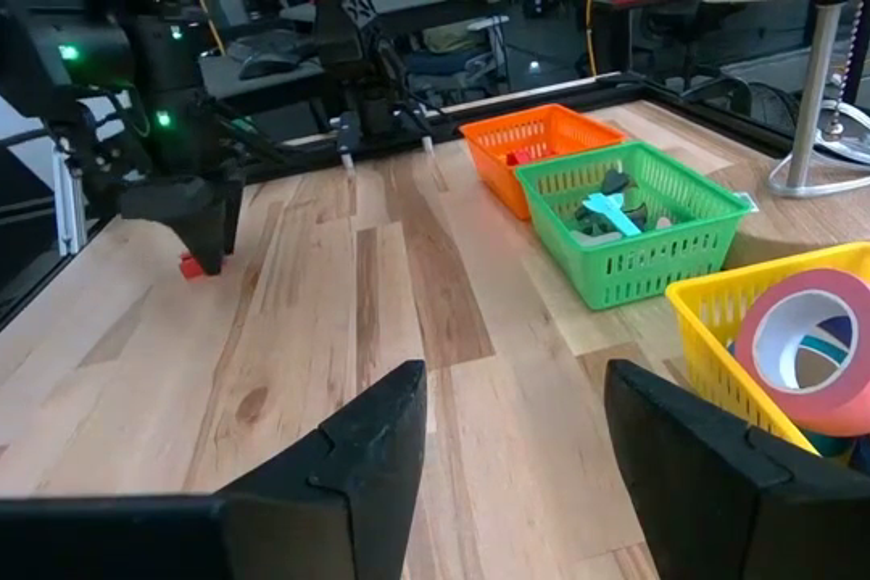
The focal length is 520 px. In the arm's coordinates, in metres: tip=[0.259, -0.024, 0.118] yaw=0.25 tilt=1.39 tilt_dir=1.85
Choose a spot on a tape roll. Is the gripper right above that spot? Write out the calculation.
Tape roll: at (827, 350)
Where the gripper would land: below the picture
Error right in the picture ≈ 0.135 m
Error up in the picture ≈ 0.103 m
Picture right, in the arm's axes = (cos(yaw), sin(yaw)) = (cos(0.25), sin(0.25)) = (0.969, 0.247)
Picture up, in the arm's axes = (-sin(yaw), cos(yaw)) = (-0.247, 0.969)
Move = error right · picture right + error up · picture up = 0.135 · (0.969, 0.247) + 0.103 · (-0.247, 0.969) = (0.105, 0.133) m
New position = tip + move = (0.259, -0.024) + (0.105, 0.133) = (0.364, 0.109) m
Length of the move = √(0.105² + 0.133²) = 0.169 m
Lined up (within 0.02 m)? 0.169 ≥ 0.02, so no
